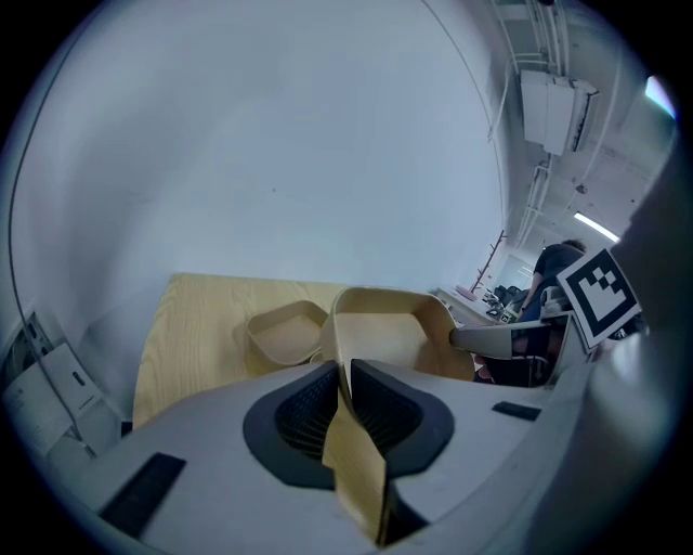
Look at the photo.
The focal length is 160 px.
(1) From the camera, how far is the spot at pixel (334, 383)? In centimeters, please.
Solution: 9.4 cm.
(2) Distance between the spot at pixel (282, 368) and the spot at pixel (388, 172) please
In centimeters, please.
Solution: 61.6 cm.
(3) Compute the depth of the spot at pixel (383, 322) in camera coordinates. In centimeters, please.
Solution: 15.9 cm.
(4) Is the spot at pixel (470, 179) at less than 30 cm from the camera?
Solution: No.
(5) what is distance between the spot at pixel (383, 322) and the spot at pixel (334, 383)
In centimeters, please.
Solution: 8.3 cm.
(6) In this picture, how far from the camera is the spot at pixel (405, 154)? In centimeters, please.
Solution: 49.5 cm.
